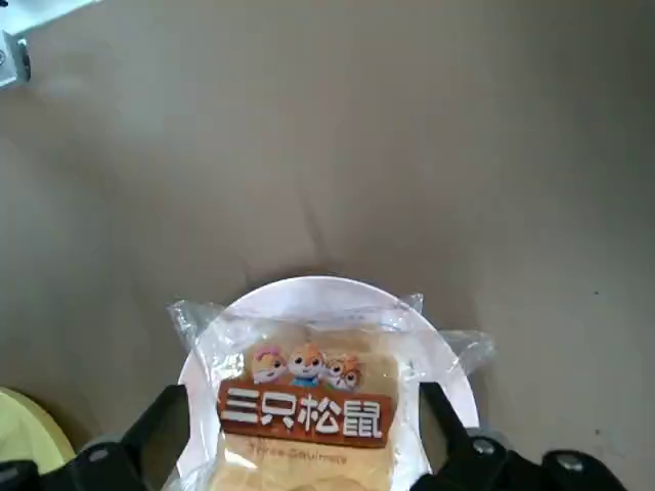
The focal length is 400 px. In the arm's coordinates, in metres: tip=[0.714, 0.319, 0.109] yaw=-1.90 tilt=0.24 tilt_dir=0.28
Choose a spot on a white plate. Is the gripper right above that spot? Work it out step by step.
White plate: at (306, 292)
Going straight down, the gripper lands at: (312, 378)
Gap right in the picture: about -0.019 m
Gap up in the picture: about 0.033 m
Picture right, in the arm's axes = (cos(yaw), sin(yaw)) = (cos(-1.90), sin(-1.90)) = (-0.323, -0.946)
Picture up, in the arm's axes = (-sin(yaw), cos(yaw)) = (0.946, -0.323)
Move = gap right * picture right + gap up * picture up = -0.019 * (-0.323, -0.946) + 0.033 * (0.946, -0.323) = (0.037, 0.007) m
Goal = tip + move = (0.714, 0.319) + (0.037, 0.007) = (0.751, 0.326) m
Length of the move = sqrt(0.037^2 + 0.007^2) = 0.038 m
Lined up (within 0.02 m)? 0.038 >= 0.02, so no
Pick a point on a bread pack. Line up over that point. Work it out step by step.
Bread pack: at (306, 409)
Going straight down, the gripper lands at: (312, 378)
Gap right in the picture: about -0.002 m
Gap up in the picture: about -0.012 m
Picture right, in the arm's axes = (cos(yaw), sin(yaw)) = (cos(-1.90), sin(-1.90)) = (-0.323, -0.946)
Picture up, in the arm's axes = (-sin(yaw), cos(yaw)) = (0.946, -0.323)
Move = gap right * picture right + gap up * picture up = -0.002 * (-0.323, -0.946) + (-0.012) * (0.946, -0.323) = (-0.011, 0.006) m
Goal = tip + move = (0.714, 0.319) + (-0.011, 0.006) = (0.703, 0.325) m
Length of the move = sqrt((-0.011)^2 + 0.006^2) = 0.013 m
Already lined up (within 0.02 m)? 0.013 < 0.02, so yes
